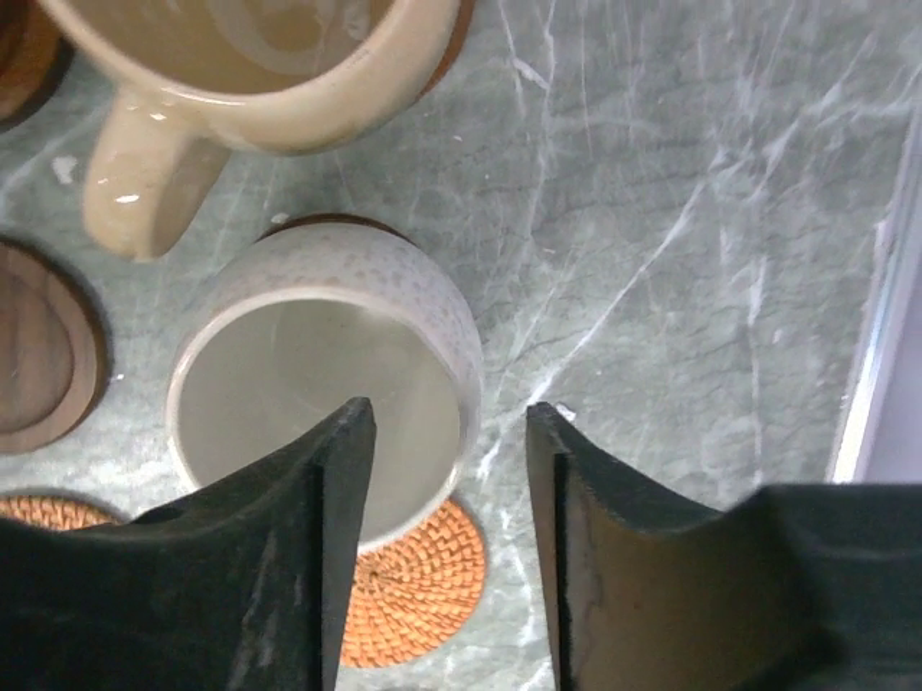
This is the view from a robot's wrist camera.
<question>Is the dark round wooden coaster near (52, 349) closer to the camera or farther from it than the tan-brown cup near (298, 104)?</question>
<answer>farther</answer>
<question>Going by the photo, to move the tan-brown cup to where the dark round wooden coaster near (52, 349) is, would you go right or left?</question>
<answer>left</answer>
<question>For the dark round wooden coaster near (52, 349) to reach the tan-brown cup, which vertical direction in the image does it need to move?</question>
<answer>up</answer>
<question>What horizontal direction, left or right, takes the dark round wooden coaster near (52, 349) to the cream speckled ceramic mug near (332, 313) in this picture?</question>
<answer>right</answer>
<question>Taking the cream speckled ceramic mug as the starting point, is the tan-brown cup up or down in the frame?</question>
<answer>up</answer>
